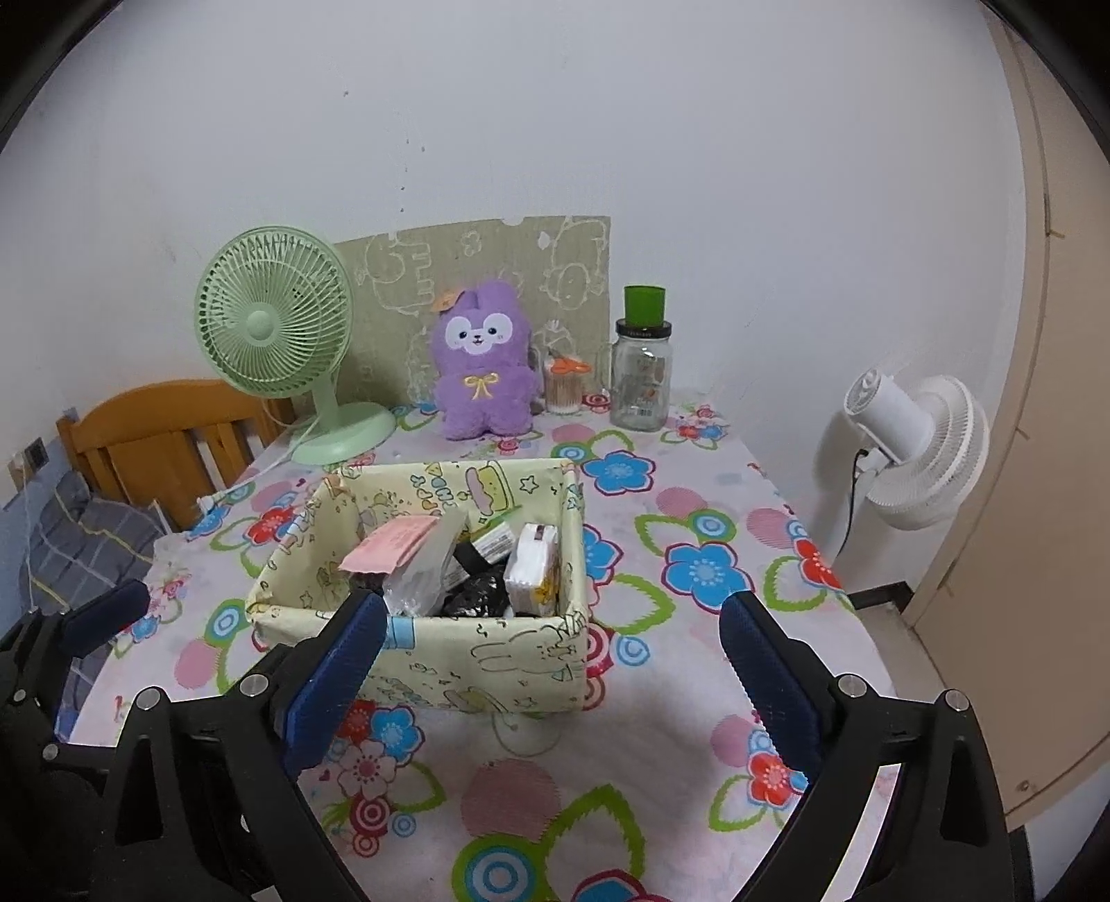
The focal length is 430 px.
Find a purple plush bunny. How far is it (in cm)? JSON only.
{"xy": [487, 386], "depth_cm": 53.3}
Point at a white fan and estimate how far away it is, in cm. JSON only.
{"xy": [903, 465], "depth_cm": 53.6}
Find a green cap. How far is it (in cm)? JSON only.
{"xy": [642, 299], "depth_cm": 48.1}
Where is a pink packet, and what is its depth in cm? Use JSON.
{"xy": [399, 537], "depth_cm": 28.1}
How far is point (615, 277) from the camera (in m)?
0.583
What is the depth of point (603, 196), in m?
0.516
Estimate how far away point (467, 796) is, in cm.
19.4
